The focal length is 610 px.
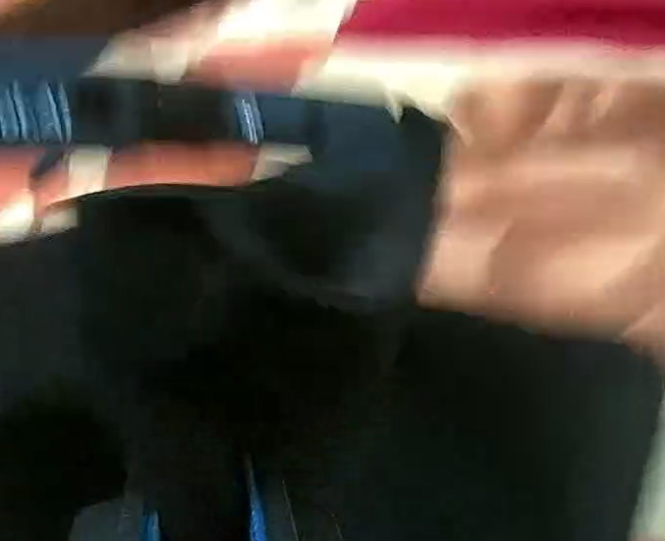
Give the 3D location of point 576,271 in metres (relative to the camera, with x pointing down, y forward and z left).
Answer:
(0.000, 0.210, -0.090)

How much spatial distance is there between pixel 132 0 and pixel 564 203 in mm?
875

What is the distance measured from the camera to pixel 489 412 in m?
0.179

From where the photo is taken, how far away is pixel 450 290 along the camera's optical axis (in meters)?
0.224

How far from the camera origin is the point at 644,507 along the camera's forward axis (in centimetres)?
15.0

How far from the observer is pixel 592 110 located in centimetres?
24.7

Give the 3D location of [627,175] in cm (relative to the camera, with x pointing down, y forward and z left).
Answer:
(-3.9, 22.8, -12.4)

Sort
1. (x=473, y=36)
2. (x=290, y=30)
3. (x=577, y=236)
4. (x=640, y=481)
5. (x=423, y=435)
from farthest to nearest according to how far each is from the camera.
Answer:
(x=290, y=30) > (x=473, y=36) > (x=577, y=236) > (x=423, y=435) > (x=640, y=481)

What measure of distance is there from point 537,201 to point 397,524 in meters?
0.138

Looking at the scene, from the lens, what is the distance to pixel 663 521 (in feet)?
0.478

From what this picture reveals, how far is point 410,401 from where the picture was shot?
18.9 cm

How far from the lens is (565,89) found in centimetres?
25.5

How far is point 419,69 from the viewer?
29.7 cm

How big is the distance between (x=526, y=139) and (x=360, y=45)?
0.131m

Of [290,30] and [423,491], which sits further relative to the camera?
[290,30]

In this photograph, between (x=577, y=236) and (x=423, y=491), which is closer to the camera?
(x=423, y=491)

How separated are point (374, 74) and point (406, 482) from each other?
210 mm

